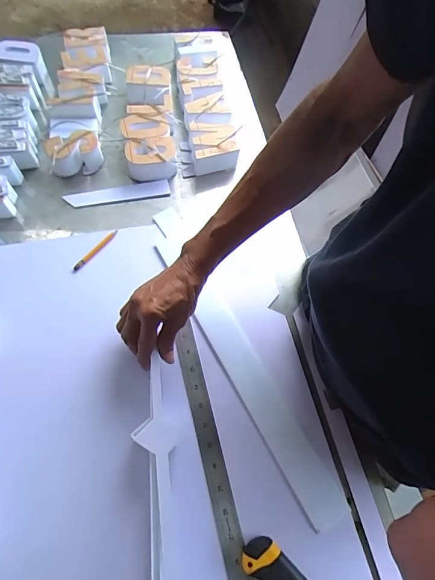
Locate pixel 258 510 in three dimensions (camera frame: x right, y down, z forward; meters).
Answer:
(0.051, 0.271, 0.424)

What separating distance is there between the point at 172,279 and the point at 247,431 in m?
0.231

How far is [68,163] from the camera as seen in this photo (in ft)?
1.910

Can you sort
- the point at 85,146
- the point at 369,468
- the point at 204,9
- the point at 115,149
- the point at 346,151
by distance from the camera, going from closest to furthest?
1. the point at 346,151
2. the point at 369,468
3. the point at 85,146
4. the point at 115,149
5. the point at 204,9

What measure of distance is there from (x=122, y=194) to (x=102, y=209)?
0.142 ft

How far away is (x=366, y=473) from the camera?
46.3 cm

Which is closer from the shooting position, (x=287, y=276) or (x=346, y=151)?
(x=346, y=151)

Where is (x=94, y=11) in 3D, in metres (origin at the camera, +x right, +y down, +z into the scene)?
(-0.745, -1.689, 2.096)

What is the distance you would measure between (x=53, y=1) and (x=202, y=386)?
252.1 cm

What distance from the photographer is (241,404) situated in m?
0.481

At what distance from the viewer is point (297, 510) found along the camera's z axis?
42.8cm

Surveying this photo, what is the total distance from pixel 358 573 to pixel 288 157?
1.617ft

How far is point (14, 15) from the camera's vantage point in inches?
72.39

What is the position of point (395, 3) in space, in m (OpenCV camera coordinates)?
(0.119, -0.192, 0.231)

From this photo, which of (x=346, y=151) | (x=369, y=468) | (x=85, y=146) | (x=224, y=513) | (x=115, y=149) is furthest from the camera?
(x=115, y=149)

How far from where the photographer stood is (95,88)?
62.8 cm

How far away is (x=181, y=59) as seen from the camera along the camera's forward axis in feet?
2.246

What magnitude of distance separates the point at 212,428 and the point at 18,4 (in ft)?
7.744

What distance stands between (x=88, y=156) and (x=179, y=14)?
2174 millimetres

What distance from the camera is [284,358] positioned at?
52.9cm

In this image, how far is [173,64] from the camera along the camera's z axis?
721 mm

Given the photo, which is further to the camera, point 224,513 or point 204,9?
point 204,9

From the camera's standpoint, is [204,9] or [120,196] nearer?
[120,196]
